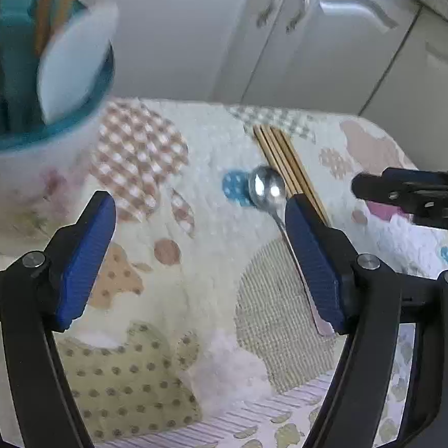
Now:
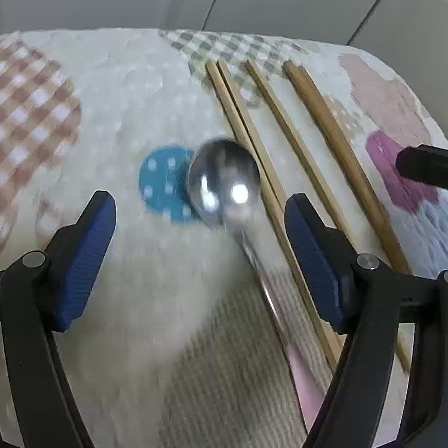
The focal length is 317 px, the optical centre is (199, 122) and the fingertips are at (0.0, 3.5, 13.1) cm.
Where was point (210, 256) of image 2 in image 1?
[260, 223]
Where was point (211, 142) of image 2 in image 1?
[259, 167]
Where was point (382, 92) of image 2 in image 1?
[371, 146]
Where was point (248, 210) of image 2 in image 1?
[279, 200]
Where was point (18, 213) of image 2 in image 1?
[160, 196]
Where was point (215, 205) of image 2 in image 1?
[263, 196]
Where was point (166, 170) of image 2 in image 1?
[235, 181]
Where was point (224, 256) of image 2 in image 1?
[267, 223]
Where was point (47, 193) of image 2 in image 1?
[175, 188]
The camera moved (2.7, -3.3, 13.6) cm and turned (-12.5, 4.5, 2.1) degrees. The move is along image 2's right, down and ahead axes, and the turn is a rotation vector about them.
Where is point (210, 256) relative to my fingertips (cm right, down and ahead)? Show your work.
Match in image 1: (260, 223)
Lens distortion: small
With the camera's turn undone = (260, 223) rotated by (12.5, -4.5, -2.1) degrees = (235, 148)
Parallax in y = 148 - 256 = -108 px
Pixels from centre = 148 - 122 = 26 px
Depth = (focal length * move down - pixels from centre * move ahead) / parallax = (317 * (-3.3) - 26 * 13.6) / (-108) = (-1046.1 - 353.6) / (-108) = -1399.7 / (-108) = 13.0 cm
Right of the camera ~ 0.5 cm
Down from the camera ~ 5.9 cm
Offset = (right, down, depth) - fingertips = (0.5, 5.9, 13.0) - (0.0, 3.5, 13.1) = (0.5, 2.4, -0.1) cm
Between the fingers? no
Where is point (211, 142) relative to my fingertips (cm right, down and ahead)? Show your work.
Match in image 1: (259, 167)
Lens distortion: small
With the camera's turn undone = (259, 167) rotated by (12.5, -4.5, -2.1) degrees = (233, 96)
Parallax in y = 96 - 142 = -46 px
Pixels from centre = 96 - 122 = -26 px
Depth = (focal length * move down - pixels from centre * move ahead) / parallax = (317 * (-3.3) - (-26) * 13.6) / (-46) = (-1046.1 - (-353.6)) / (-46) = -692.5 / (-46) = 15.1 cm
Right of the camera = (x - centre x) * depth / focal length = (211 - 199) * 15.1 / 317 = 0.6 cm
Down from the camera = (y - centre y) * depth / focal length = (142 - 122) * 15.1 / 317 = 1.0 cm
Offset = (right, down, depth) - fingertips = (0.6, 1.0, 15.1) - (0.0, 3.5, 13.1) = (0.6, -2.5, 2.0) cm
Between the fingers? no
